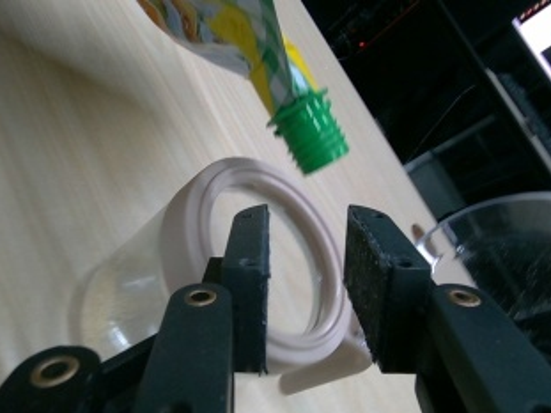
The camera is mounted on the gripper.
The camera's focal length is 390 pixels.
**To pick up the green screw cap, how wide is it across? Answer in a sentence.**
The physical width of the green screw cap comes out to 15 mm.

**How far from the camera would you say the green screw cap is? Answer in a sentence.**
Along the camera's viewing axis, the green screw cap is 107 mm out.

